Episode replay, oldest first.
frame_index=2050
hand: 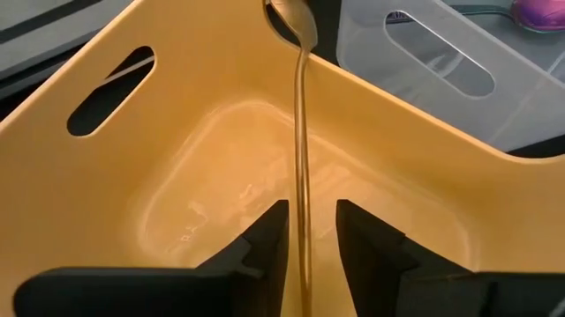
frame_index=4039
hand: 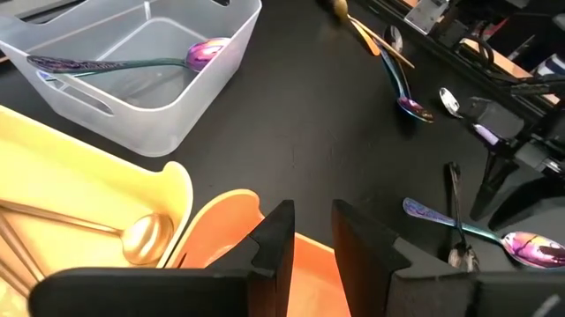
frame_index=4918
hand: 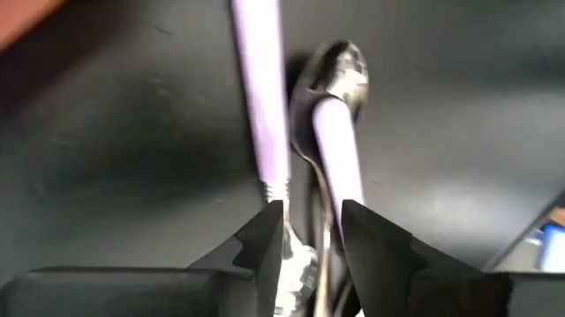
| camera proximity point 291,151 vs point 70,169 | point 70,169 |
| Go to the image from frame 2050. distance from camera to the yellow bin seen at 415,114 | 13 centimetres |
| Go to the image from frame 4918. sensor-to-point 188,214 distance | 12 centimetres |
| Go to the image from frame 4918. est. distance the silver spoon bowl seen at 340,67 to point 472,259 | 21 centimetres |
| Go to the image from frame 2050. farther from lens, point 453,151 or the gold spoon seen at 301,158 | the gold spoon seen at 301,158 |
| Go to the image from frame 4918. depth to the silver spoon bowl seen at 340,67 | 11 centimetres |
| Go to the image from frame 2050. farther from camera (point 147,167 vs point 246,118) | point 246,118 |
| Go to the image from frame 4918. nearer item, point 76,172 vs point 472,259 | point 76,172 |
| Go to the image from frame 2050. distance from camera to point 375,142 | 16 centimetres |
